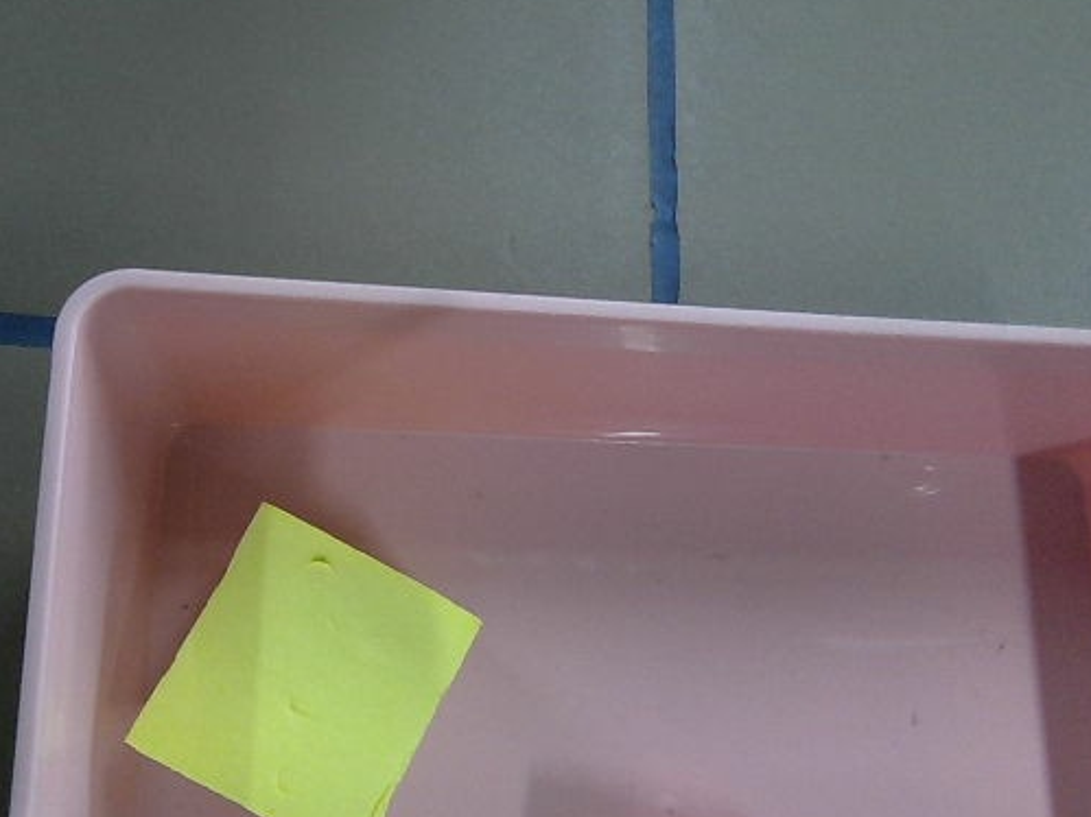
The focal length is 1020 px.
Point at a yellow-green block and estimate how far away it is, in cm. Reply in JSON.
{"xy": [311, 676], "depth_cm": 23.7}
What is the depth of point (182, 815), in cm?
28.2
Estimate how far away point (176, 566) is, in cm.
29.7
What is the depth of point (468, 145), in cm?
34.3
